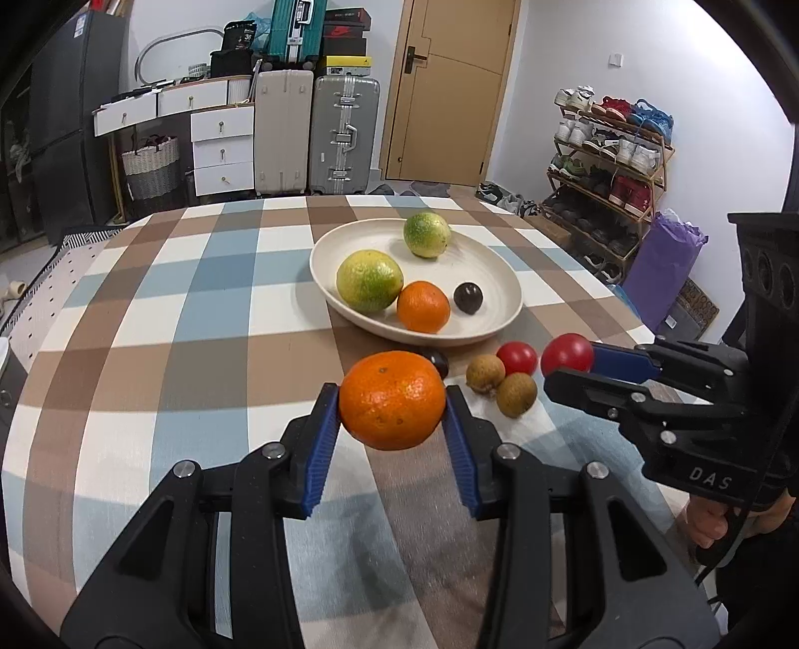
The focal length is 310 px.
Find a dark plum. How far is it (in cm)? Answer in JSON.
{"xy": [468, 297], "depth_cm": 25.8}
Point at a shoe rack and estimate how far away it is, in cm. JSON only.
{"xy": [604, 159], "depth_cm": 109.3}
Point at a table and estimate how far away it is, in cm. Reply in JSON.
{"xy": [174, 324], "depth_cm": 20.9}
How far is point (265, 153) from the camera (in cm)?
136.3
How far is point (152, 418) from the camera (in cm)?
14.4
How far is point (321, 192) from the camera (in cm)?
160.5
